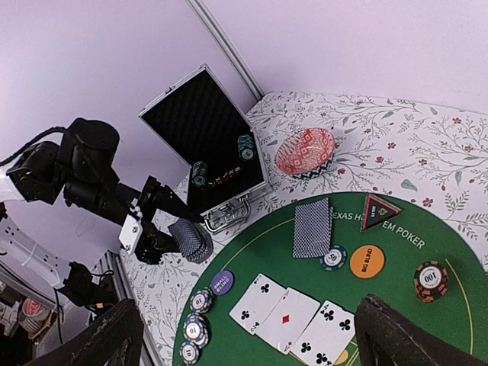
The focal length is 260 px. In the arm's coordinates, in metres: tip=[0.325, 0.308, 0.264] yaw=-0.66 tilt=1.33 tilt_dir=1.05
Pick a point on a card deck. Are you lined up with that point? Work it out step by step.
Card deck: pixel (263, 293)
Where the gripper would land if lowered straight down: (357, 362)
Gap right in the picture ≈ -0.117 m
Gap up in the picture ≈ 0.131 m
Picture right, in the arm's axes = (cos(yaw), sin(yaw)) = (cos(-0.66), sin(-0.66)) = (0.790, -0.613)
Picture up, in the arm's axes = (-sin(yaw), cos(yaw)) = (0.613, 0.790)
Move = gap right * picture right + gap up * picture up = -0.117 * (0.790, -0.613) + 0.131 * (0.613, 0.790) = (-0.012, 0.175) m
Target = tip + move = (0.325, 0.308) + (-0.012, 0.175) = (0.313, 0.483) m
Distance to move = sqrt((-0.012)^2 + 0.175^2) = 0.175 m
Lined up (within 0.02 m)? 0.175 >= 0.02, so no
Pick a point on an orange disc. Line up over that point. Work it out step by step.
Orange disc: pixel (367, 262)
Where the gripper would land if lowered straight down: (357, 362)
Gap right in the picture ≈ 0.042 m
Gap up in the picture ≈ 0.128 m
Picture right, in the arm's axes = (cos(yaw), sin(yaw)) = (cos(-0.66), sin(-0.66)) = (0.790, -0.613)
Picture up, in the arm's axes = (-sin(yaw), cos(yaw)) = (0.613, 0.790)
Move = gap right * picture right + gap up * picture up = 0.042 * (0.790, -0.613) + 0.128 * (0.613, 0.790) = (0.112, 0.075) m
Target = tip + move = (0.325, 0.308) + (0.112, 0.075) = (0.437, 0.383) m
Distance to move = sqrt(0.112^2 + 0.075^2) = 0.135 m
Already lined up (within 0.02 m)? 0.135 >= 0.02, so no
